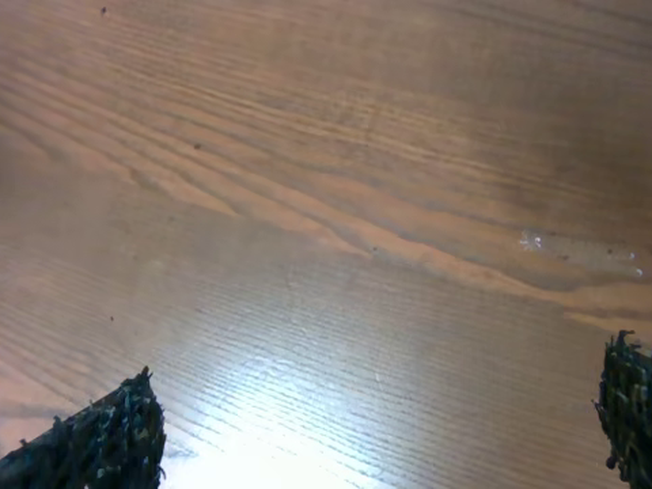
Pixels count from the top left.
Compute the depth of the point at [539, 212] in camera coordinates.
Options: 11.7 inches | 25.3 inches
11.7 inches
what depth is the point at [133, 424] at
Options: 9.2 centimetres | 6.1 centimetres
9.2 centimetres
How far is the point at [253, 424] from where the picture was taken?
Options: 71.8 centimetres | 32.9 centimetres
32.9 centimetres
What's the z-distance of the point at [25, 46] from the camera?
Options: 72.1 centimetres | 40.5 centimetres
40.5 centimetres
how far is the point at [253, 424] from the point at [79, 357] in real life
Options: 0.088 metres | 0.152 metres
0.152 metres
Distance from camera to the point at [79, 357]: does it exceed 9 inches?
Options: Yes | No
Yes
